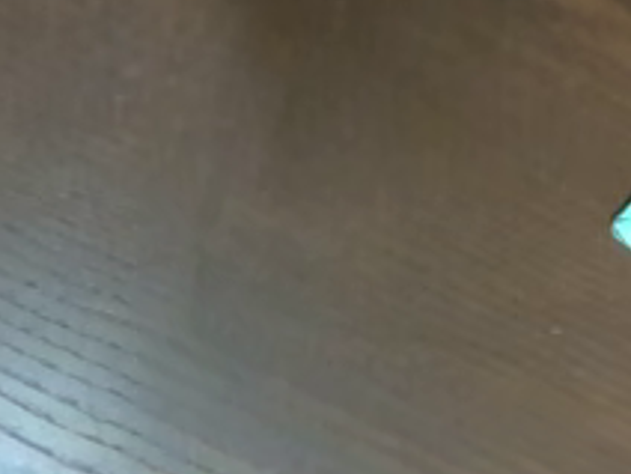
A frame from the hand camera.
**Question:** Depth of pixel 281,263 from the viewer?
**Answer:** Approximately 0.293 m

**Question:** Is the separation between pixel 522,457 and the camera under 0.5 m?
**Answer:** Yes

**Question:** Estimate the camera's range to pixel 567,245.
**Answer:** Approximately 0.302 m

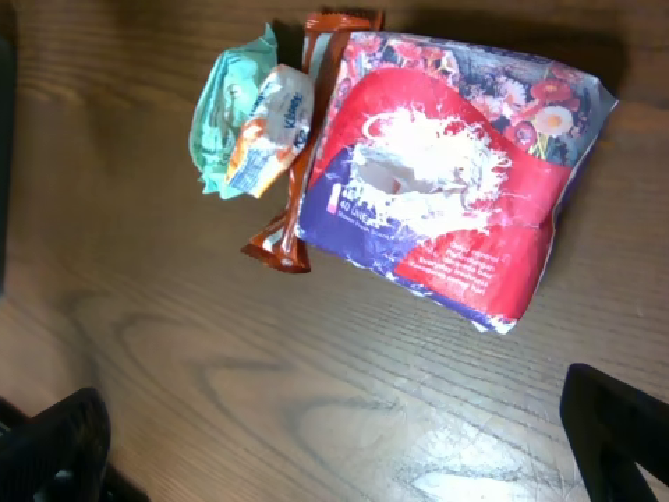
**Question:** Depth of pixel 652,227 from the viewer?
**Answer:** Approximately 0.226 m

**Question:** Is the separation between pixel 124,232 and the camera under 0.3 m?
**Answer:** No

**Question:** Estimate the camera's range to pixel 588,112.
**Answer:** Approximately 0.191 m

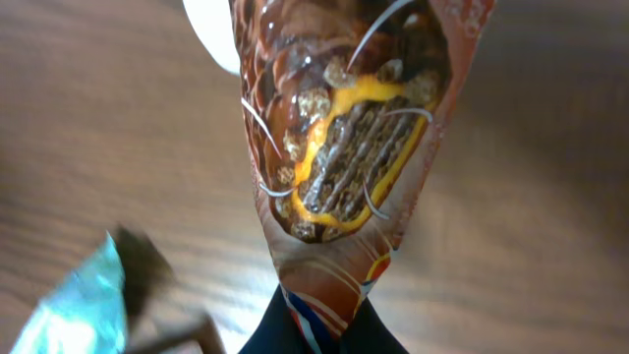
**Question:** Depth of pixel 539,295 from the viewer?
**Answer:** Approximately 0.185 m

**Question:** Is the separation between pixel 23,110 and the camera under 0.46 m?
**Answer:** Yes

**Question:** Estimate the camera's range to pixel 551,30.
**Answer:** Approximately 0.188 m

